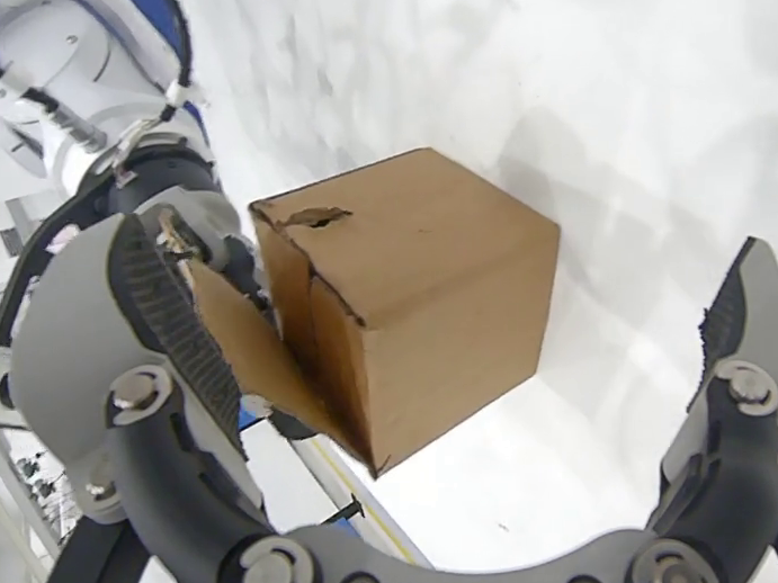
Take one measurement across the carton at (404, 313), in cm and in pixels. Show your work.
Physical size ≈ 10.5 cm
Edge pixels: (318, 183), (472, 414)
Apparent size = √((472 − 318)² + (414 − 183)²) = 278 px
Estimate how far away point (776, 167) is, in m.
0.126
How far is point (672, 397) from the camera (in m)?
0.177
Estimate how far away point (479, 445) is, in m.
0.305
